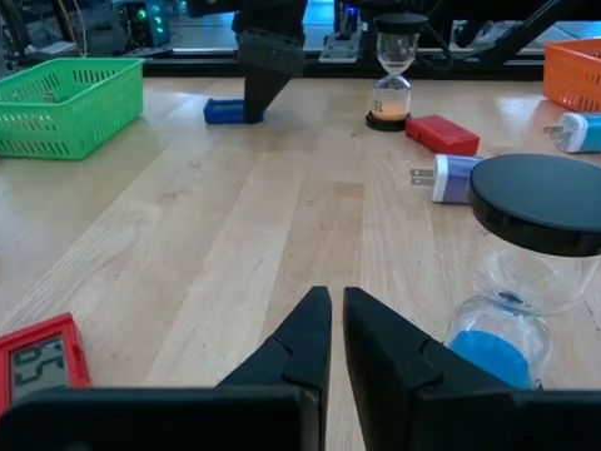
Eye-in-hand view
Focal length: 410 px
[request] fingers to the blue-sand hourglass how far
[1] 14.2 centimetres [2] 6.5 centimetres
[reply] 2
[request] Where do I need to move, side to side and up and down, to be pointing at the red timer located at [38, 356]?
[1] 12.6 centimetres to the right, 6.0 centimetres up [2] 12.6 centimetres to the left, 6.0 centimetres down [3] 12.6 centimetres to the left, 6.0 centimetres up [4] 12.6 centimetres to the right, 6.0 centimetres down
[reply] 2
[request] How far does the TCP still need to travel forward to reach the level of the red timer located at [38, 356]?
[1] 10.1 centimetres [2] 5.3 centimetres
[reply] 2
